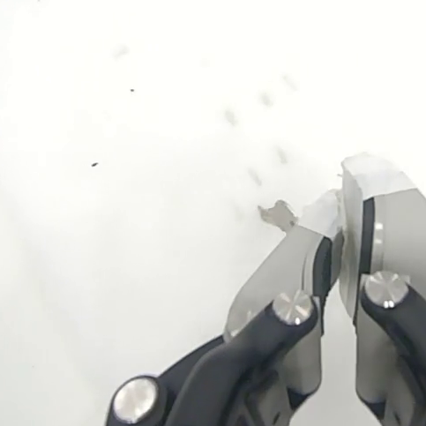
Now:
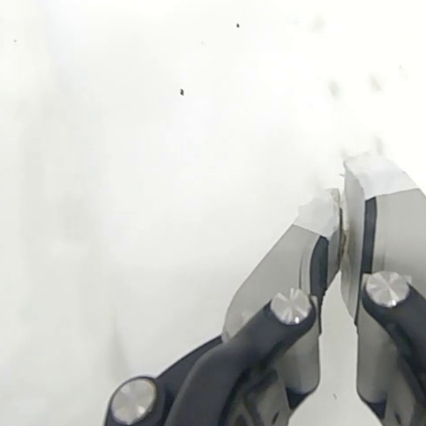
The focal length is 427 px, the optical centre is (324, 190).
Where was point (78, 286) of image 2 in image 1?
hidden
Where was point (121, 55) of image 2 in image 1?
[179, 175]
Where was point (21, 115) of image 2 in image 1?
[89, 244]
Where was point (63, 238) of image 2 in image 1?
[132, 370]
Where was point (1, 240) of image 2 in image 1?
[72, 373]
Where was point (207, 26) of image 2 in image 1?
[261, 136]
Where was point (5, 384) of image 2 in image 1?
out of view
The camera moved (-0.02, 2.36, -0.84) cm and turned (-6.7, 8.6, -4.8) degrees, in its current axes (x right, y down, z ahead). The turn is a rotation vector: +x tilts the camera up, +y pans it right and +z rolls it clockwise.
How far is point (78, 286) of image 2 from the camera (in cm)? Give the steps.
Same point in image 1: hidden, so can't triangulate
Depth by eye ≈ 15.3 cm
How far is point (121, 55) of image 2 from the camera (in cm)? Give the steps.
Same point in image 1: (179, 175)
Lens distortion: too large to triangulate
Depth by eye ≈ 17.1 cm
